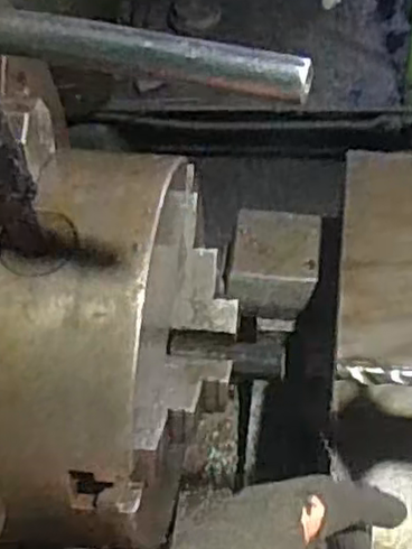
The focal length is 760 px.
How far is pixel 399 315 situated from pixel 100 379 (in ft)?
1.028

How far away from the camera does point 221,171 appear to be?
5.809 feet

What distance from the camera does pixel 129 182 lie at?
393mm

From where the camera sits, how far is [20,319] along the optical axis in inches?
13.84

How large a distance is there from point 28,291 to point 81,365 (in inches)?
1.67

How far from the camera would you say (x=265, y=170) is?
5.740ft

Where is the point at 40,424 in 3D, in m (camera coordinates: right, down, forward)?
(-0.076, 0.070, 0.355)

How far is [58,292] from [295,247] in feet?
1.229

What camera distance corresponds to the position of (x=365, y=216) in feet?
2.137

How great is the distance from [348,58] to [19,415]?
1.354 meters

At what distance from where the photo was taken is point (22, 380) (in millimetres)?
351

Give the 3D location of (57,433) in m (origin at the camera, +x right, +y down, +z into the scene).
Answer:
(-0.069, 0.074, 0.354)

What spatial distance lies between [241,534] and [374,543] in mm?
158

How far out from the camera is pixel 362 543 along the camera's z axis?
47.6cm

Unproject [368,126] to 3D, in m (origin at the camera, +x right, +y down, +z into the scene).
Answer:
(0.311, -0.281, 1.460)

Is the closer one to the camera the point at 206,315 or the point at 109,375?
the point at 109,375

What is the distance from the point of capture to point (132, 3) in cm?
155.7

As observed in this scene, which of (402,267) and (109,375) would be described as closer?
(109,375)

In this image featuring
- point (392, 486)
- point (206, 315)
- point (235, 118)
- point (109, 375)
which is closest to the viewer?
point (109, 375)

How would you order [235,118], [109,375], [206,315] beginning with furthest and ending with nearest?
1. [235,118]
2. [206,315]
3. [109,375]

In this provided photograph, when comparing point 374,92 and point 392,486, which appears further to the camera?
point 374,92

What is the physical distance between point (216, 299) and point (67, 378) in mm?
121

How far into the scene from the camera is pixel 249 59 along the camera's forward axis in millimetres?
236
